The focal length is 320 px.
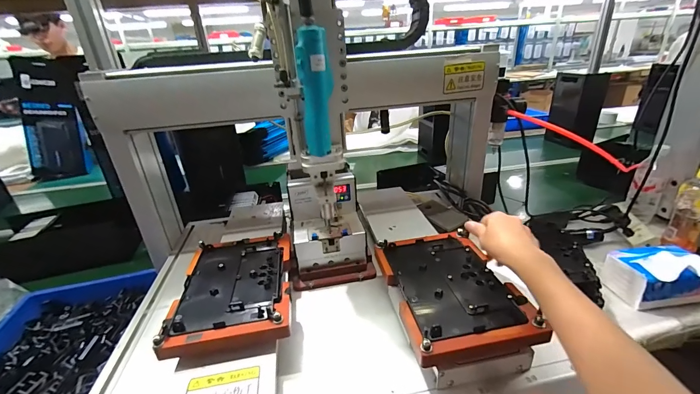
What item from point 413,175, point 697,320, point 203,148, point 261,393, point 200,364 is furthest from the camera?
point 203,148

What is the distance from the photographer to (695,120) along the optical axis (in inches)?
29.47

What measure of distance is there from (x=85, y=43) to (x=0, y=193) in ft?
4.80

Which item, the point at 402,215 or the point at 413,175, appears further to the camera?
the point at 413,175

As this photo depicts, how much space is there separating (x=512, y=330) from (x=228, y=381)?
33.1 cm

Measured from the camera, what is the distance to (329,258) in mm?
546

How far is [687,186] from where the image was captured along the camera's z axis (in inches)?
27.85

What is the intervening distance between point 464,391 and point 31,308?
0.86 meters

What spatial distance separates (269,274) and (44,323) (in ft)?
1.75

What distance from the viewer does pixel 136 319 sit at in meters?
0.50

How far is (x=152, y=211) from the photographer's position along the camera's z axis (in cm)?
62.8

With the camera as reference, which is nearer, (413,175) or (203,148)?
(413,175)

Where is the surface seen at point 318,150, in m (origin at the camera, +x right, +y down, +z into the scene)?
(-0.046, -0.067, 0.457)

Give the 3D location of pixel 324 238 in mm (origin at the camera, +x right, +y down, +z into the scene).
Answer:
(-43, 70, 532)

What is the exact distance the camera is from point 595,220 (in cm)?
86.3

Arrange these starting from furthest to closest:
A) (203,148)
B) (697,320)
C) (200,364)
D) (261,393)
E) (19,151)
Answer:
(19,151) > (203,148) > (697,320) > (200,364) > (261,393)

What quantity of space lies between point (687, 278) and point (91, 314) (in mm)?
1155

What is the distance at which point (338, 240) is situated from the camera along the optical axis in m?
0.54

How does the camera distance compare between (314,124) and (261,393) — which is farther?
(314,124)

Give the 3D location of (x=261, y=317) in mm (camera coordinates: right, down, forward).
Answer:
(-114, 154, 405)

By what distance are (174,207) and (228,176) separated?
645mm

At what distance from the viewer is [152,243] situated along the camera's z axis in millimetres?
638

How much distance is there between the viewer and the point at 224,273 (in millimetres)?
490
